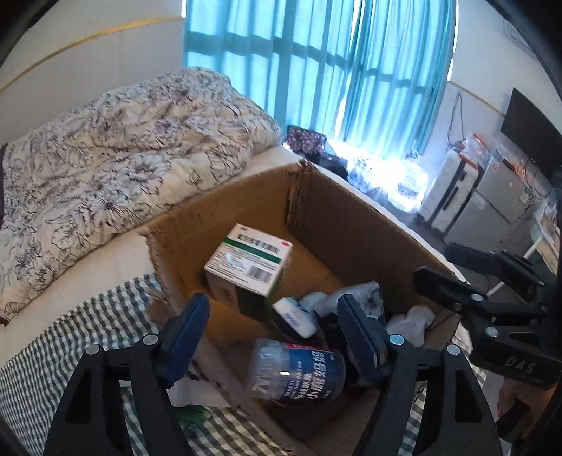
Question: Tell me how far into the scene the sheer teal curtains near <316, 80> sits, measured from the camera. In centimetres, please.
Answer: 144

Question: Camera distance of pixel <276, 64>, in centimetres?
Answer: 114

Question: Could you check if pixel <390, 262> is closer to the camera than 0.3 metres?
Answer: Yes

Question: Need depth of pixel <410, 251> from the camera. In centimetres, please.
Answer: 20

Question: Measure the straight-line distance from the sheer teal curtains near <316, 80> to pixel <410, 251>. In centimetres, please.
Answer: 185

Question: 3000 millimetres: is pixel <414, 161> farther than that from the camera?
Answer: No

